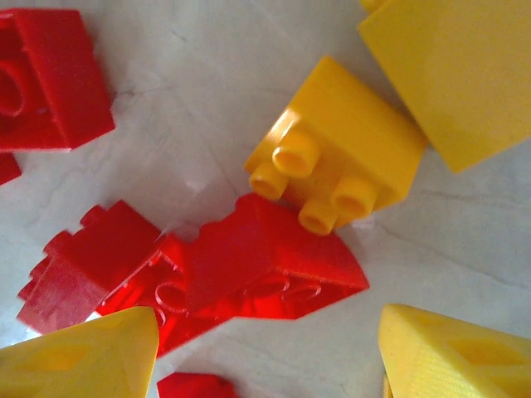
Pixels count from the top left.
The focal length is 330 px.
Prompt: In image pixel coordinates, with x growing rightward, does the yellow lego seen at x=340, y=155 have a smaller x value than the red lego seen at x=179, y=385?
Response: no

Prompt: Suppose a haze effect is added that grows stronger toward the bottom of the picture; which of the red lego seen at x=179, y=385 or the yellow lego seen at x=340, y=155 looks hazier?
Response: the red lego

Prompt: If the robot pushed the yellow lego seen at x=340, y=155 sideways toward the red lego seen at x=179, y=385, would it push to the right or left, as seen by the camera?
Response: left

